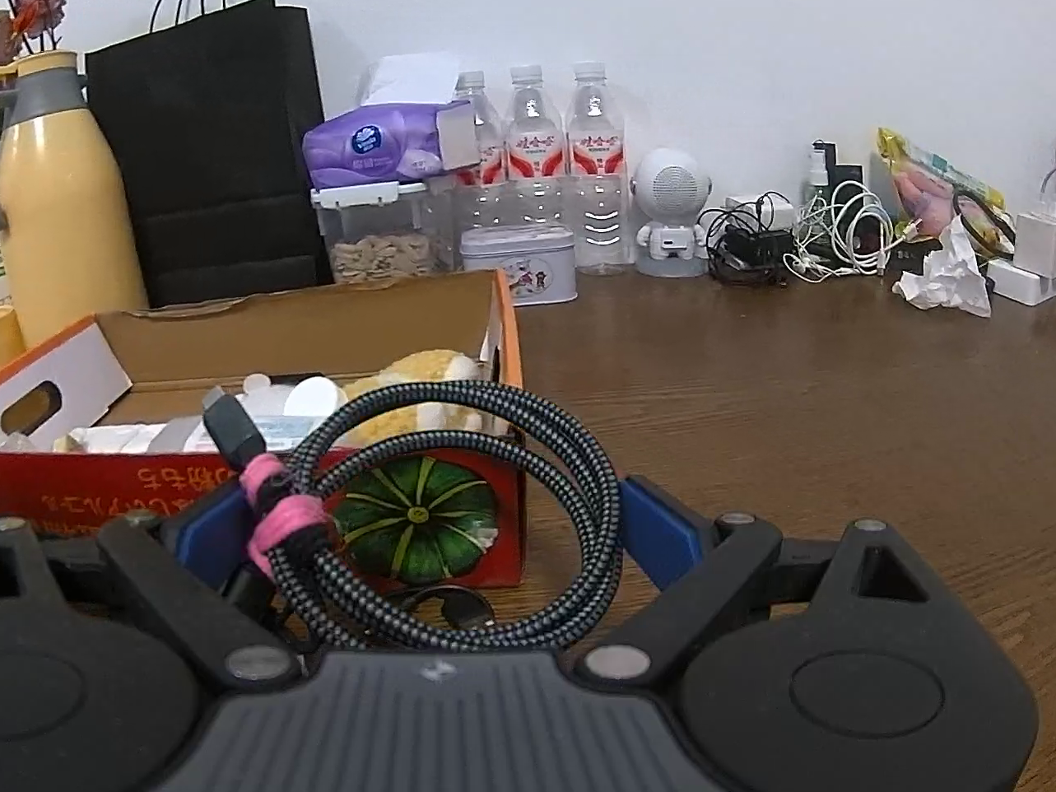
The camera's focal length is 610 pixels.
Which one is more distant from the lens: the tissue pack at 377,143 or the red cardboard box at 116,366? The farther one is the tissue pack.
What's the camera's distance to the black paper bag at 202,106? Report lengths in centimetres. 55.4cm or so.
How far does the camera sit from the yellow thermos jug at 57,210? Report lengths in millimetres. Somewhere near 459mm.
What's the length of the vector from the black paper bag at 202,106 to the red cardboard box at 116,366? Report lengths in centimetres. Best guess: 27.9cm.
